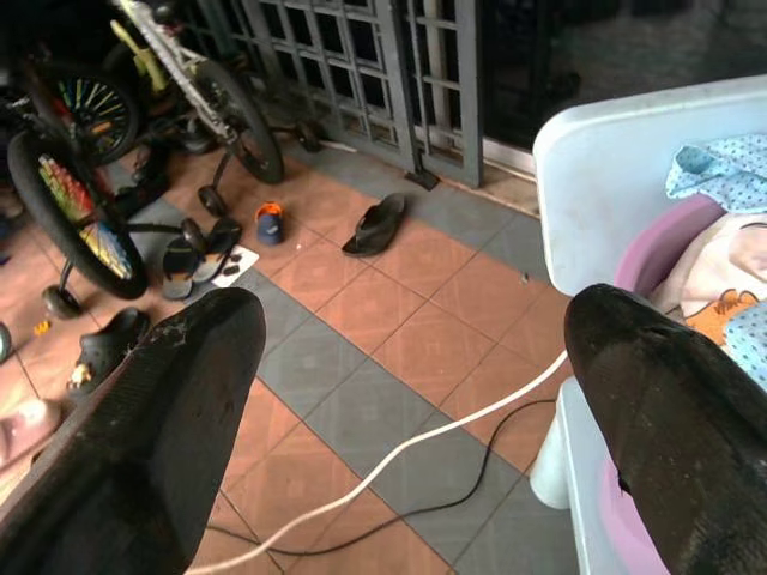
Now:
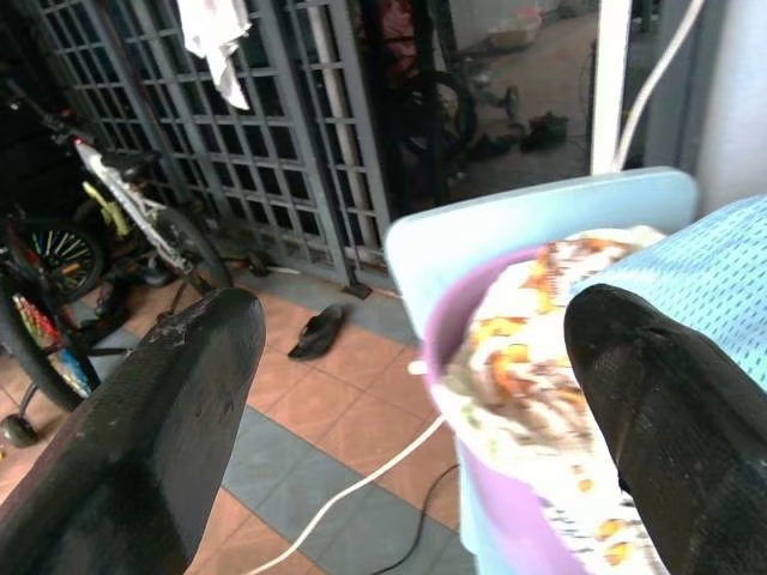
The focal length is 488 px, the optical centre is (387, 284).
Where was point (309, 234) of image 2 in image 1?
[373, 105]
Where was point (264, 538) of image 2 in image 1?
[313, 450]
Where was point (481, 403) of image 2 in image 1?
hidden
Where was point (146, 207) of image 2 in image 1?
[184, 58]
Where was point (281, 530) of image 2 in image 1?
[331, 443]
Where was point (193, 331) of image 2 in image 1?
on the gripper
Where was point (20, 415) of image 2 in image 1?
[62, 286]
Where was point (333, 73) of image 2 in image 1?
out of view
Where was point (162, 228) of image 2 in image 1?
[202, 85]
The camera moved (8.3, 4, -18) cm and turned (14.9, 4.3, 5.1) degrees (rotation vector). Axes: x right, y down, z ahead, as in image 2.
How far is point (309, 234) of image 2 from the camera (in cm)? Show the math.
Match in image 1: (373, 105)
Lens distortion: small
Corrected for the turn = (373, 105) rotated by (-14.9, -4.3, -5.1) degrees = (328, 242)
Parallax in x = 328 - 309 = 19 px
Pixels from centre = 328 - 387 = -59 px
Depth = (focal length · move right - pixels from centre · move ahead) / parallax = (488 · 8.3 - (-59) · (-18)) / 19 = (4050.4 - 1062) / 19 = 2988.4 / 19 = 157.3 cm
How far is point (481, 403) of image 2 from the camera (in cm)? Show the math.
Match in image 1: hidden, so can't triangulate
Estimated depth ≈ 40.8 cm
